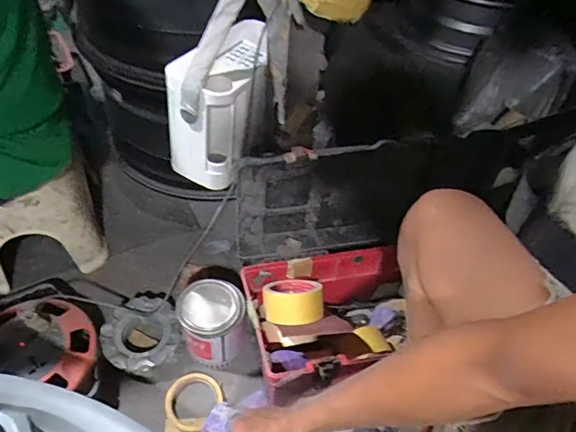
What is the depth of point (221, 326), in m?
0.708
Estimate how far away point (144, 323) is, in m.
0.765
